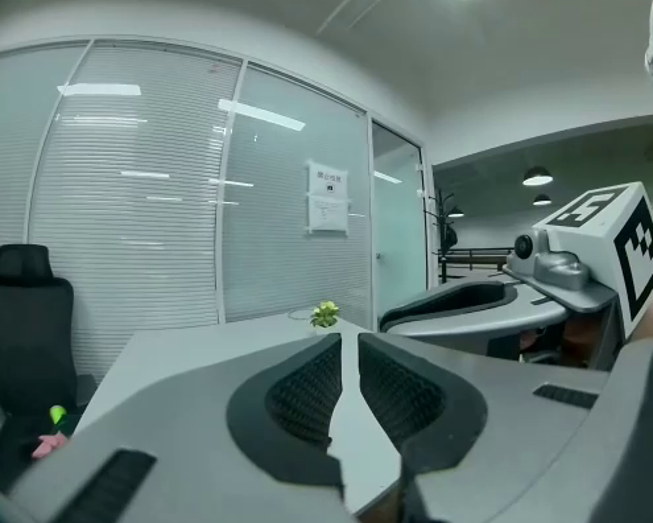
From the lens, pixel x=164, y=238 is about 82.8 cm away.
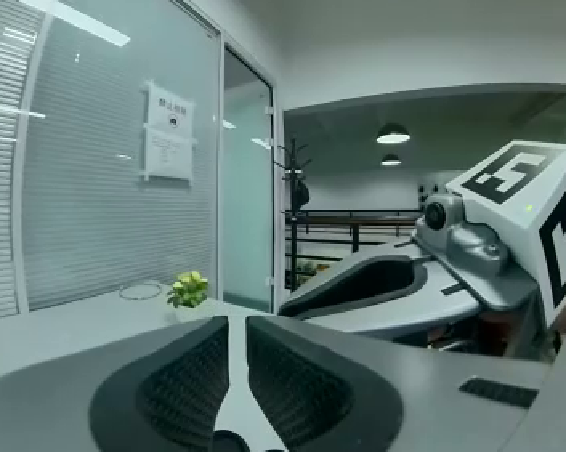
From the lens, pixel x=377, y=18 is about 193.7 cm away.
